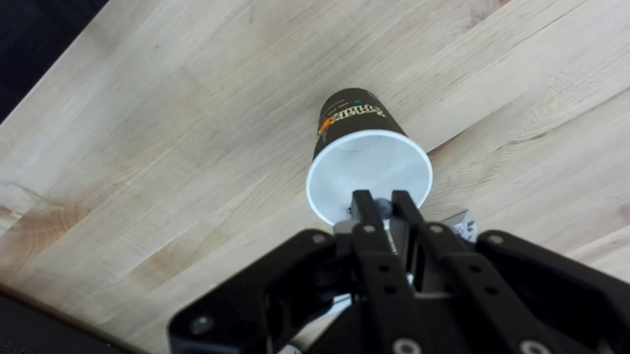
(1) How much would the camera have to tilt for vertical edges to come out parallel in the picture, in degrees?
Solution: about 55°
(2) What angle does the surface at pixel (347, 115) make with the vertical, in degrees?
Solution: about 9°
